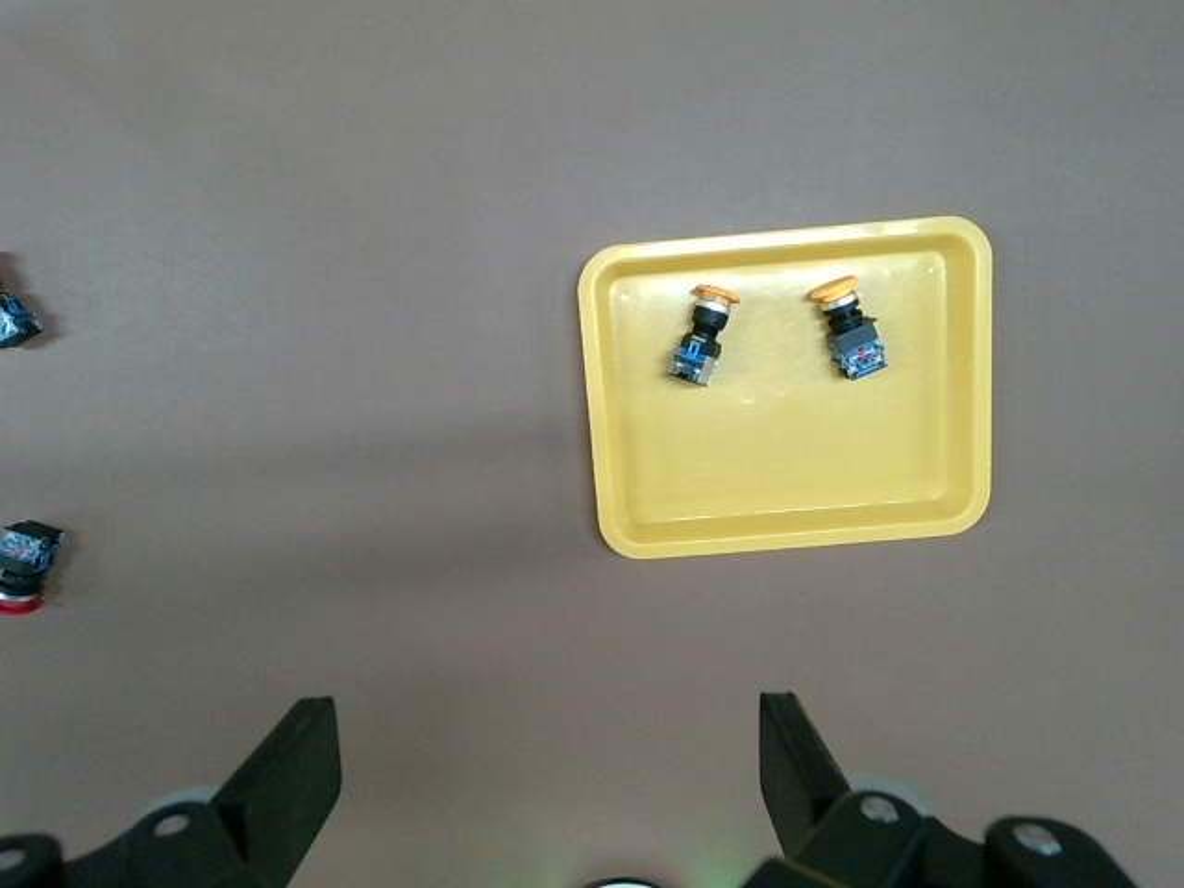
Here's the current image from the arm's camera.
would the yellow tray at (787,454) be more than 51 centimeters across no
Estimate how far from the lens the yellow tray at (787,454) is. 62.4 centimeters
